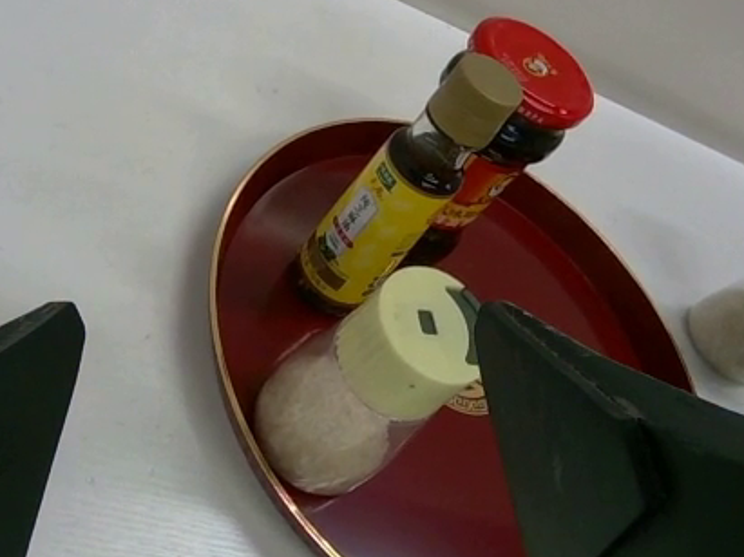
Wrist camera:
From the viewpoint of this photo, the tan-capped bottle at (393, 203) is 29.9 centimetres away.
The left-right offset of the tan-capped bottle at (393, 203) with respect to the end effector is 4.5 centimetres to the right.
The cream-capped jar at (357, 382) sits 10.7 centimetres from the gripper's fingertips.
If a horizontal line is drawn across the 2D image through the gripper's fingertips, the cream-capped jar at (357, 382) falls below it.
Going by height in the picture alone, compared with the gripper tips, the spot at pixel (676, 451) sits lower.
